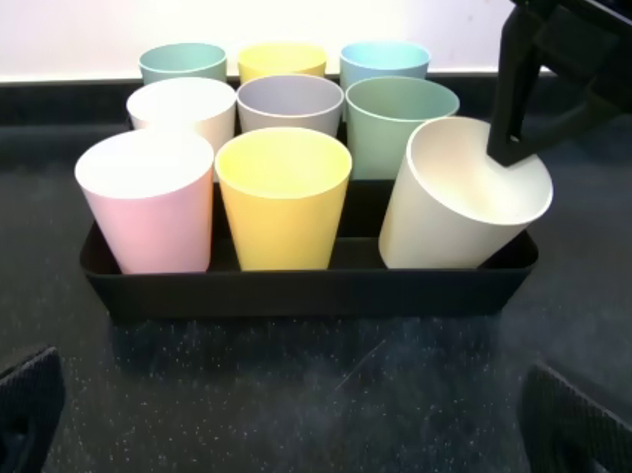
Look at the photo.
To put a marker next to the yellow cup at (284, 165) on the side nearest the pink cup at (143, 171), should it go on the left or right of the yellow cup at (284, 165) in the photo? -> Left
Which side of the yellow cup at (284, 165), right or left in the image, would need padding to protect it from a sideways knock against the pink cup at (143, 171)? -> Left
